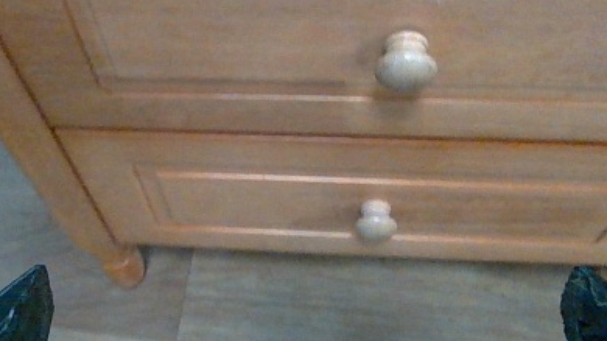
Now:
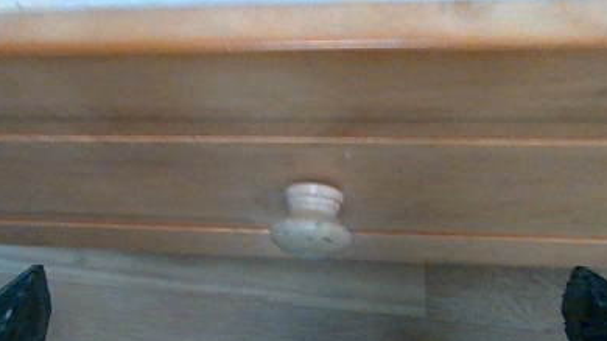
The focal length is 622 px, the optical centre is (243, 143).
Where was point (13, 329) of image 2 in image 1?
on the gripper
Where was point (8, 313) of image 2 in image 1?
on the gripper
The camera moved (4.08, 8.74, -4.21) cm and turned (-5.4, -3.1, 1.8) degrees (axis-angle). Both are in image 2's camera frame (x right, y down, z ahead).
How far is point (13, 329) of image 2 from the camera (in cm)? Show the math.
Same point in image 1: it moves with the camera, so can't triangulate
Estimated depth ≈ 8.4 cm
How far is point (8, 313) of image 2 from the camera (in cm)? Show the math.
Same point in image 1: it moves with the camera, so can't triangulate
Estimated depth ≈ 8.4 cm
